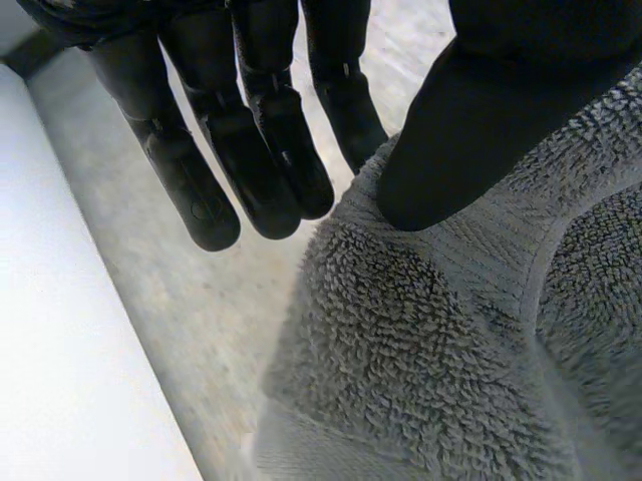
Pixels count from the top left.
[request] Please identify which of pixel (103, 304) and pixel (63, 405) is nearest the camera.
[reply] Pixel (63, 405)
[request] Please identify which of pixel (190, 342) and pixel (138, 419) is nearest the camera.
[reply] Pixel (138, 419)
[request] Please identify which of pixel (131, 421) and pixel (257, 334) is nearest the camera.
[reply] Pixel (131, 421)
